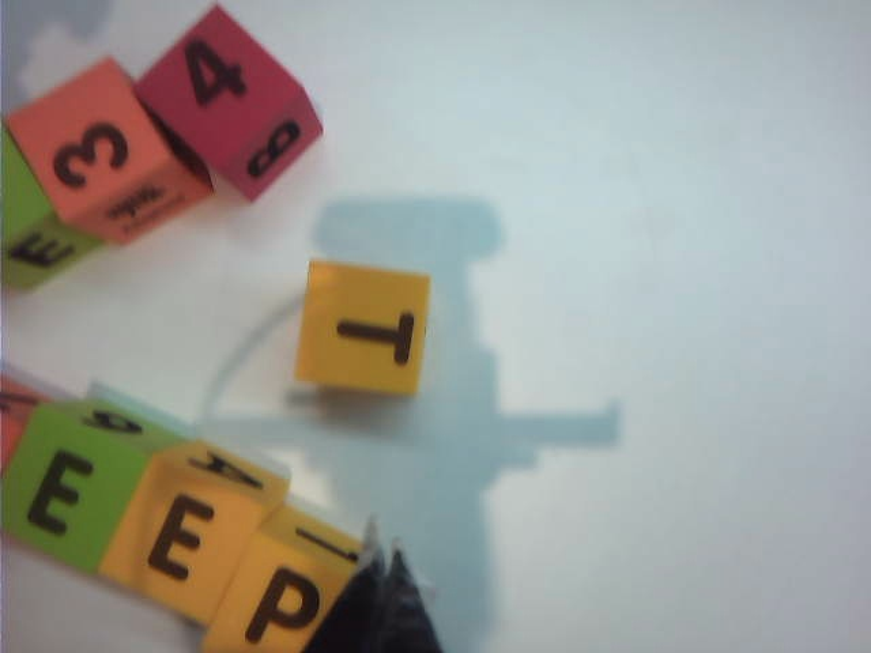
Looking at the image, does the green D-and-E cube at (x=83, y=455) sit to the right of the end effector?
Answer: no
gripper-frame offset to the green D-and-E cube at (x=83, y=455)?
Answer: 13.7 centimeters to the left, 9.2 centimeters down, 11.9 centimeters forward
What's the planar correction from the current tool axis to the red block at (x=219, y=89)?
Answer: 8.7 centimeters to the left, 3.1 centimeters up
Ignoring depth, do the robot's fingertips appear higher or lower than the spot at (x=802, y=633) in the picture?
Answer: higher
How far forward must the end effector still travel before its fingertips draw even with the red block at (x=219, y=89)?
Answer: 20.4 centimeters
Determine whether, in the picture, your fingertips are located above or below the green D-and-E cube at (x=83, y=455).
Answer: below
